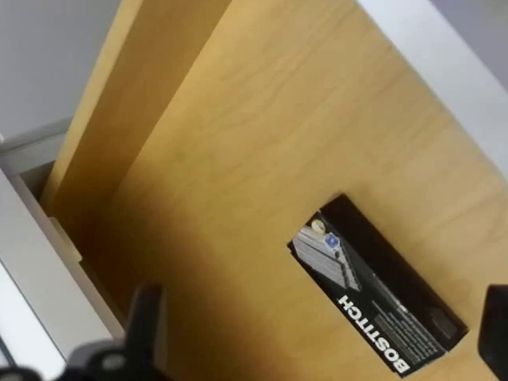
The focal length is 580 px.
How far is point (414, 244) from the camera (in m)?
0.340
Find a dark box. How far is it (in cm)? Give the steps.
Position in the image: (394, 310)
Opposite edges: (309, 220), (438, 357)
Apparent size = √((438 - 309)² + (357 - 220)²) = 188 px
Physical size ≈ 11.1 cm
Distance = focal length × physical size / apparent size = 580 × 11.1 / 188 = 34.2 cm
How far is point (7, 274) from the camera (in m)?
0.406
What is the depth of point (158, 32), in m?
0.348
